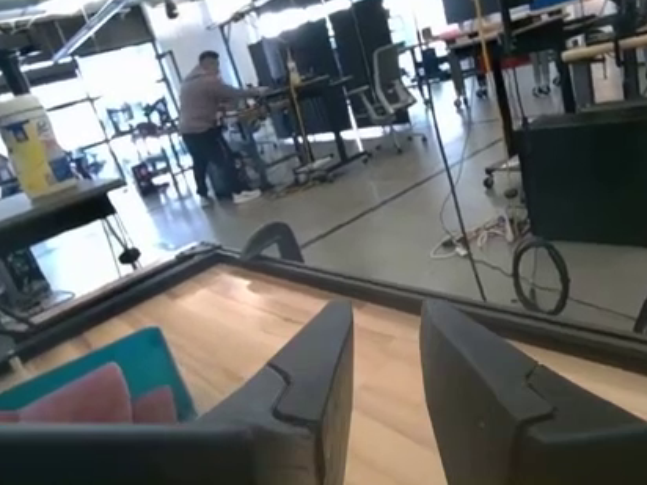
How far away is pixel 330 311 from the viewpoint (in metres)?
0.095

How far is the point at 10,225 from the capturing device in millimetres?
936

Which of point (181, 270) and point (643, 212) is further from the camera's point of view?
point (643, 212)

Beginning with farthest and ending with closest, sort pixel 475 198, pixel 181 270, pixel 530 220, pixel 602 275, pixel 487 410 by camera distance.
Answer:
pixel 475 198 > pixel 530 220 > pixel 602 275 > pixel 181 270 > pixel 487 410

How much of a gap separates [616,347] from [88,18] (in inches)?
216.55

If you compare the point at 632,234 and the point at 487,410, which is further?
the point at 632,234

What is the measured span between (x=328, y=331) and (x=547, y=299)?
6.898 feet

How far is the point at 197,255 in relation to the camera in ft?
2.750

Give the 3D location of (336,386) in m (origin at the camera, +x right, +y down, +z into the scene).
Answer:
(0.002, 0.021, 0.073)

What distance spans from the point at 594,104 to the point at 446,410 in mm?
3012

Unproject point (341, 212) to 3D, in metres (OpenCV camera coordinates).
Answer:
(0.135, -0.219, 3.705)

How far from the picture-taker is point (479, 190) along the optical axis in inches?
134.62

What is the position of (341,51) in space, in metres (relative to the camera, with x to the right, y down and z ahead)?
(0.162, -1.694, 4.445)

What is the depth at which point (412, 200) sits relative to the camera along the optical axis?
3549mm

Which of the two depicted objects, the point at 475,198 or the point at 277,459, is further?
the point at 475,198

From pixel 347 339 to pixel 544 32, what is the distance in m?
3.354

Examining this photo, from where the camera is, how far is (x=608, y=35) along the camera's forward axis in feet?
8.033

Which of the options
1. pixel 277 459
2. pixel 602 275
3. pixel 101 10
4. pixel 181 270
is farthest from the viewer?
pixel 101 10

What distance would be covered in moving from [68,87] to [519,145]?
13.249 ft

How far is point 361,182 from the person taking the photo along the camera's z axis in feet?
14.310

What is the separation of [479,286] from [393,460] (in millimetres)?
1972

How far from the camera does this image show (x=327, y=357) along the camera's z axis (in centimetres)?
7.5

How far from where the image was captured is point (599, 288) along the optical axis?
77.82 inches
